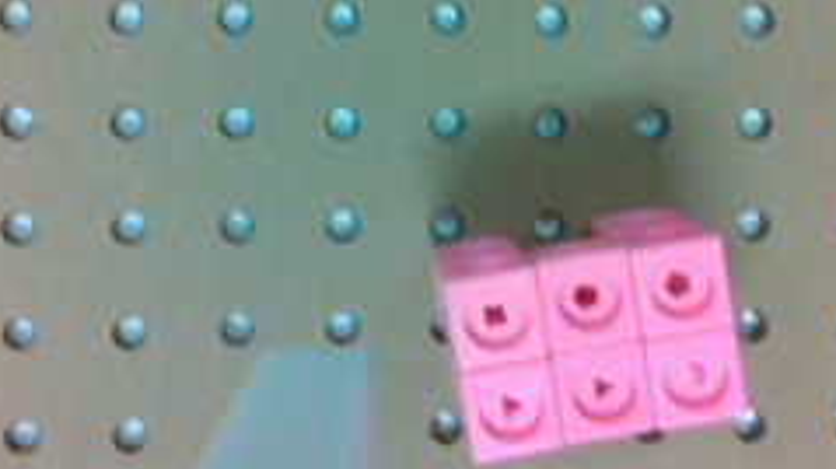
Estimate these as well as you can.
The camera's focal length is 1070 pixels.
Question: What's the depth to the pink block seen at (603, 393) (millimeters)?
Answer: 225 millimeters

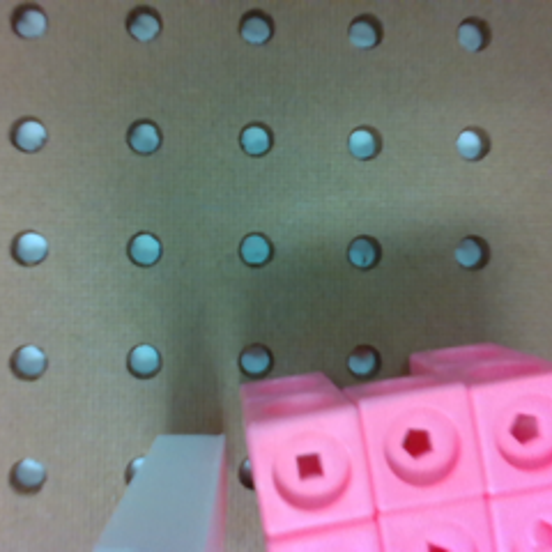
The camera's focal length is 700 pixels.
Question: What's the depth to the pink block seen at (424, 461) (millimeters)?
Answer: 124 millimeters

